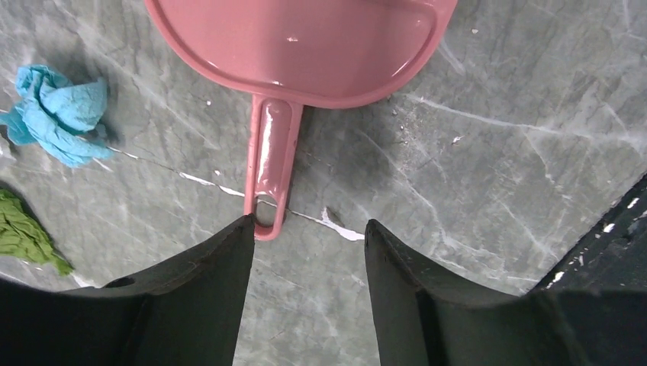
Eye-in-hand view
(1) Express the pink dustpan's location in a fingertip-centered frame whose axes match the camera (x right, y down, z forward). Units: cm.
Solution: (0.8, -7.2, -1.3)
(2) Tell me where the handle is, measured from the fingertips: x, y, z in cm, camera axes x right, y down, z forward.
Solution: (-1.5, -5.0, -0.1)
